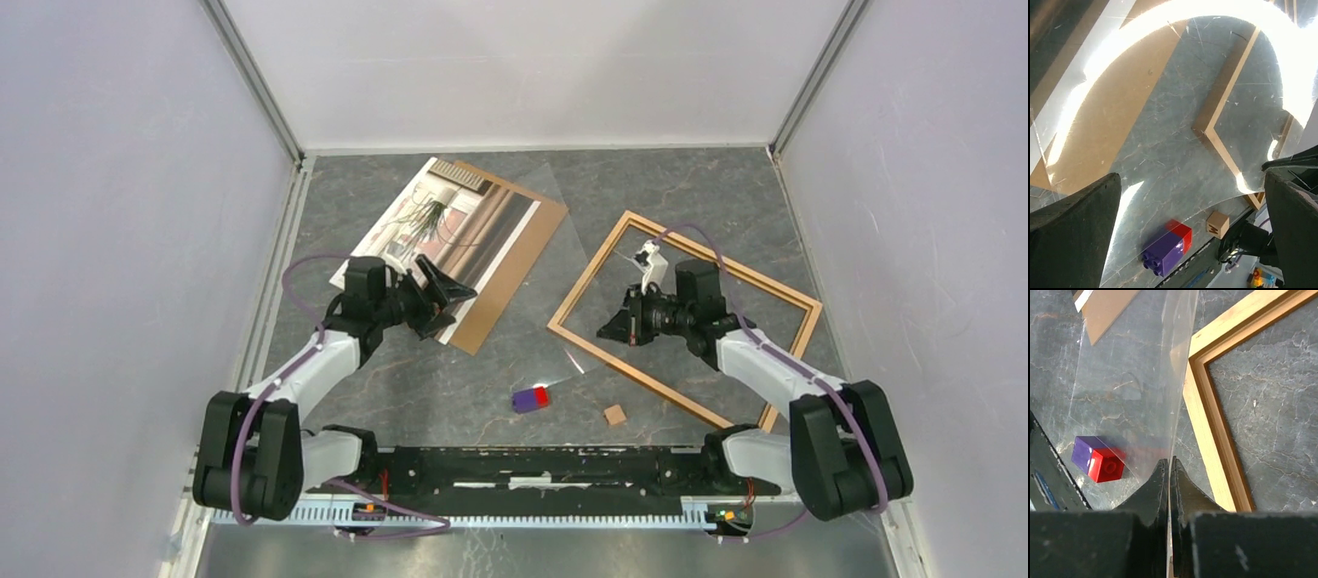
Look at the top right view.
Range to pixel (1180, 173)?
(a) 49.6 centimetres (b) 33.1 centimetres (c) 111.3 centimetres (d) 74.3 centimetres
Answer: (b)
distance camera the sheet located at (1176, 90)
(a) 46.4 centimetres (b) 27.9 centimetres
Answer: (b)
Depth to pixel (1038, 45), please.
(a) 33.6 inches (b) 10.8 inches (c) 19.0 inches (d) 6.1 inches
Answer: (d)
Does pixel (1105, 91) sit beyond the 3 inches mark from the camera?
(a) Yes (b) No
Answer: (a)
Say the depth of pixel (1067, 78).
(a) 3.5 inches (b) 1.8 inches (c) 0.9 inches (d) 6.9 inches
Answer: (d)
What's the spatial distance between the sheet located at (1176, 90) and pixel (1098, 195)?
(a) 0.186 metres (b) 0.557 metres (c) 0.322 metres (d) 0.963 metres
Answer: (a)
